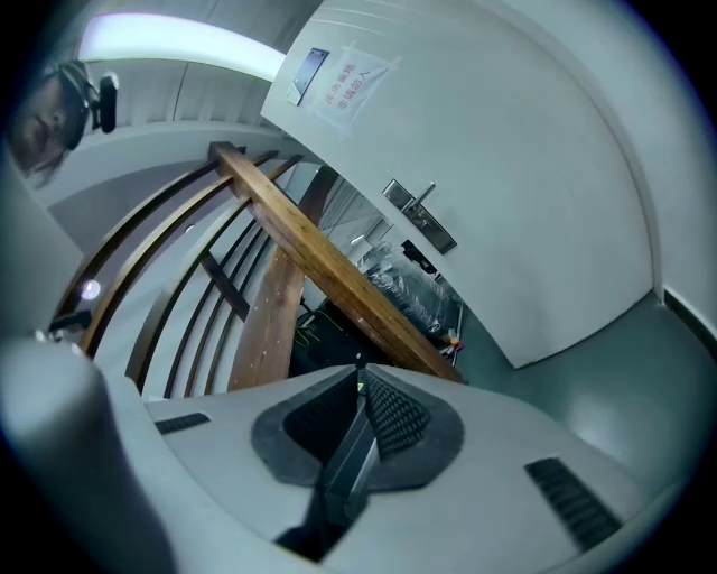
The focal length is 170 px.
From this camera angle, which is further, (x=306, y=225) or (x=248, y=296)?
(x=248, y=296)

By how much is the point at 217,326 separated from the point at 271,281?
4.655 feet

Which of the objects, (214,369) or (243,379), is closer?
(243,379)

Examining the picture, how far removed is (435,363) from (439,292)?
2.894 feet

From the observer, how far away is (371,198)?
2.061ft

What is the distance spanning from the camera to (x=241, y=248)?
2079 millimetres

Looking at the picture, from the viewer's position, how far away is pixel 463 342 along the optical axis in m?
1.222

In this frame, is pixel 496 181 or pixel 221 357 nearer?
pixel 496 181

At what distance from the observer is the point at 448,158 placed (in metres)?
0.436

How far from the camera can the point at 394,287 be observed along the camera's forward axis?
4.234ft

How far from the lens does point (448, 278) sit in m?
0.646

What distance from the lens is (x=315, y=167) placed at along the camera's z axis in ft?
10.597

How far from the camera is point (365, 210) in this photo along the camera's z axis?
4.593 metres

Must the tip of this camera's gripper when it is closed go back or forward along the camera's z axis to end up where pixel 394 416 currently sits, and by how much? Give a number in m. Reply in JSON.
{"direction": "back", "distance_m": 0.036}

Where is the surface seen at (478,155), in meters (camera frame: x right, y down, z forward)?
(0.370, -0.406, 0.386)

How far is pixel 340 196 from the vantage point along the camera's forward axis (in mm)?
3421

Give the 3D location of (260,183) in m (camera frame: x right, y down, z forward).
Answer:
(-0.554, -0.566, 0.777)

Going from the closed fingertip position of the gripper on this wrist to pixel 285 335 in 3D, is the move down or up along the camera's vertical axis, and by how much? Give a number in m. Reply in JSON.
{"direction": "down", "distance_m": 0.144}

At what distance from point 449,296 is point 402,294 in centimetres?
70.3

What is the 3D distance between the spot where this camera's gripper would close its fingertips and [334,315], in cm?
119.6

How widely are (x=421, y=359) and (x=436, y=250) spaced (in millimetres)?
524

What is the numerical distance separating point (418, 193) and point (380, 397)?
631 mm

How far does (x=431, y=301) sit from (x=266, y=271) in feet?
4.082

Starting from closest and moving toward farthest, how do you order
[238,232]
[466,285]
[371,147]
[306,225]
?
[371,147] → [466,285] → [306,225] → [238,232]

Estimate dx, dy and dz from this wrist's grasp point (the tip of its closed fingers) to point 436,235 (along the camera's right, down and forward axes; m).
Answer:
(0.288, -0.236, 0.478)

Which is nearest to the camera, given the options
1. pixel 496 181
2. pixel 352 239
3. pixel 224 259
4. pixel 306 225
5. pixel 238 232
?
pixel 496 181

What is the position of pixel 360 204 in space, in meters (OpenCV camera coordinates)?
(-0.007, -2.134, 4.222)
